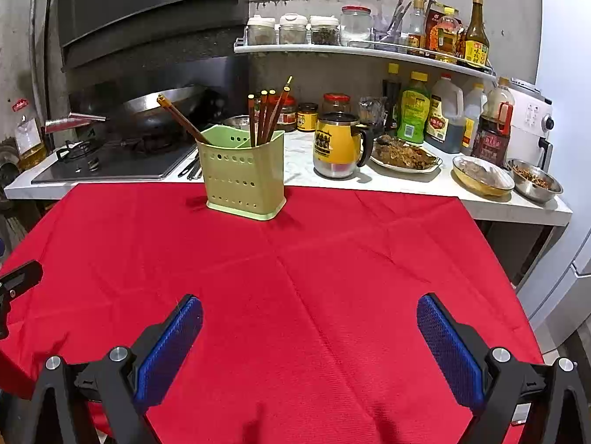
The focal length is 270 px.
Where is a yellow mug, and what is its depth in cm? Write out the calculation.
Pixel: (338, 154)
Endpoints: (339, 178), (346, 113)
Size in pixels = √((346 - 339)² + (178 - 113)²) = 65 px
Physical size ≈ 14.1 cm
Depth = focal length × physical size / size in pixels = 270 × 14.1 / 65 = 58.6 cm
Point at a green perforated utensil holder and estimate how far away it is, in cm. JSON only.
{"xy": [243, 178], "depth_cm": 41.9}
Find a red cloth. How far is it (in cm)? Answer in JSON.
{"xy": [311, 380], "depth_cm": 24.1}
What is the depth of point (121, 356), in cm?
6.2
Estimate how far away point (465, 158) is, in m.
0.648
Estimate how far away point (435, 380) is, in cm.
23.2
